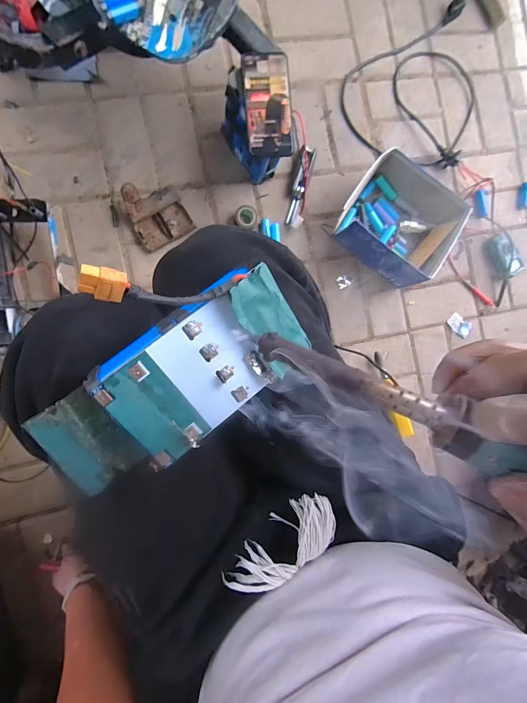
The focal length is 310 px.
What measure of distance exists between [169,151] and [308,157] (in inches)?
11.79

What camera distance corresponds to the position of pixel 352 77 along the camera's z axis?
74.1 centimetres

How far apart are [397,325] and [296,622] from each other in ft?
2.161

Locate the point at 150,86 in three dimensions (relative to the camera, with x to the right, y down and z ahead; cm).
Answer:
(-24.0, -55.4, 65.4)

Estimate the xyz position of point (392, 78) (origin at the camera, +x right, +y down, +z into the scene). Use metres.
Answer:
(0.296, -0.636, 0.763)

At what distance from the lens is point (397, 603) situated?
240 millimetres

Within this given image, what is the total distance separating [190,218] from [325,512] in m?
0.605

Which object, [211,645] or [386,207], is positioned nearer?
[211,645]

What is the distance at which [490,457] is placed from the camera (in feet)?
0.433

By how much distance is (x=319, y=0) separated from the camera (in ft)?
2.422

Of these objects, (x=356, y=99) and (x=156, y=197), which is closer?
(x=156, y=197)

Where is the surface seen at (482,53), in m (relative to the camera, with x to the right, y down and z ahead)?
(0.537, -0.736, 0.824)

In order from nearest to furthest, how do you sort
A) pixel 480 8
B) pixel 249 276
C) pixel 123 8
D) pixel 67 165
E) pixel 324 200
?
pixel 249 276 < pixel 123 8 < pixel 67 165 < pixel 324 200 < pixel 480 8

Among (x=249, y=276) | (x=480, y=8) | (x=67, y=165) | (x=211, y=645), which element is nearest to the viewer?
(x=249, y=276)

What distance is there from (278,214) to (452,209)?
363 millimetres

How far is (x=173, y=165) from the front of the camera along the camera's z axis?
0.658 m

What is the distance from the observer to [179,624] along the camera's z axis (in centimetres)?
25.0

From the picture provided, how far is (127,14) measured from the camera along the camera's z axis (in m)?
0.459

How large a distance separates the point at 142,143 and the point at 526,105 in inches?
37.90

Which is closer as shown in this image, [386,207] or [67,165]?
[67,165]

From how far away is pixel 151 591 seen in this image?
0.248m

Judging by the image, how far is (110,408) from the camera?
17.3 cm

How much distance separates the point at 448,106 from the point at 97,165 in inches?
32.80
